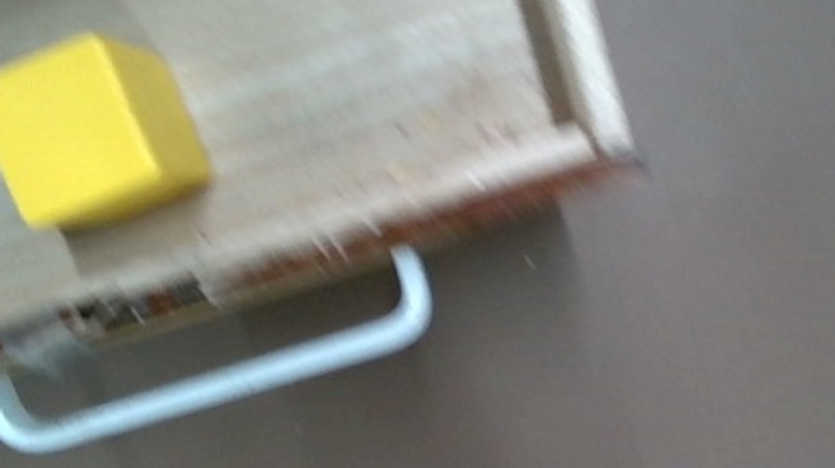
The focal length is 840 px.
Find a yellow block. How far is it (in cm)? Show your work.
Position in the image: (89, 130)
Endpoints: (1, 169), (178, 94)
Apparent span = sqrt((178 - 1)**2 + (169 - 94)**2) = 192 px
Physical span ~ 6.4 cm
Distance from the camera = focal length * physical span / apparent span = 840 * 6.4 / 192 = 28.0 cm
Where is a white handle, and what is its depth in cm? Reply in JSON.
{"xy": [367, 341], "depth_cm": 29.4}
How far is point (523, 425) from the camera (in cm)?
44.2
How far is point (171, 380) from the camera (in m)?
0.441
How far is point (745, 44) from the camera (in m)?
0.425
